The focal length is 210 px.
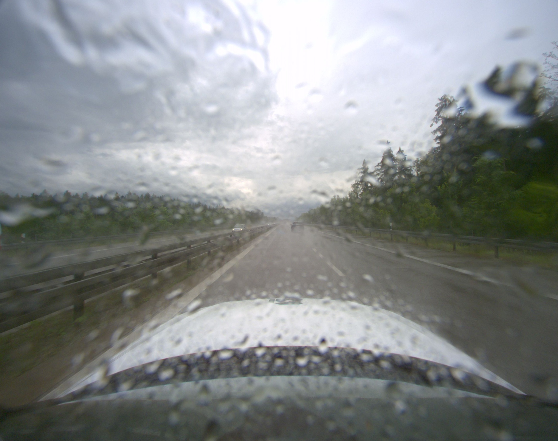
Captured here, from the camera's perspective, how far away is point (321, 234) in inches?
1640

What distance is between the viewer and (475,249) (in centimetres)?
1147

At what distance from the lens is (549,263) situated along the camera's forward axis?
670 cm

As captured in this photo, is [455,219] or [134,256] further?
[455,219]

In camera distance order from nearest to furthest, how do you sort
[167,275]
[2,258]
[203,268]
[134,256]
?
[134,256]
[167,275]
[203,268]
[2,258]

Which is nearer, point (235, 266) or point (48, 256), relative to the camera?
point (235, 266)

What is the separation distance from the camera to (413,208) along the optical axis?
63.9 ft

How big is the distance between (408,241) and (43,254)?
2026 centimetres

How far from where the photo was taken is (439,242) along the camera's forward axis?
487 inches

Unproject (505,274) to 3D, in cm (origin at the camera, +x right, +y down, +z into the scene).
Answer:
(608, 149, 571)

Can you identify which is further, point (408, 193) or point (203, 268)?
point (408, 193)

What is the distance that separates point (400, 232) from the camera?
52.8ft

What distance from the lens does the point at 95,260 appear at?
12.0 feet

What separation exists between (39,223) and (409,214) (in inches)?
974

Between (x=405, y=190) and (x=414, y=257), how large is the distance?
13793 millimetres

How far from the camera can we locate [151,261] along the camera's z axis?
5671mm

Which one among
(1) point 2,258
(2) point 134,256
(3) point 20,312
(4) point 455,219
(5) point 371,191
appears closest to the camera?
(3) point 20,312

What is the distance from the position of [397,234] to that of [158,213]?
32632 millimetres

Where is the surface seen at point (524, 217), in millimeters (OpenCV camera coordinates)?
(12041, -68, 10399)

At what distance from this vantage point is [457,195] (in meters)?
14.4

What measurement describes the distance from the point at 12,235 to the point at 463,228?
23.2 m

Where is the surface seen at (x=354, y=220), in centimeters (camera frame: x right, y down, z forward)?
(1178, 25, 3464)

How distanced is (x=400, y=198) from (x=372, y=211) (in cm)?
560
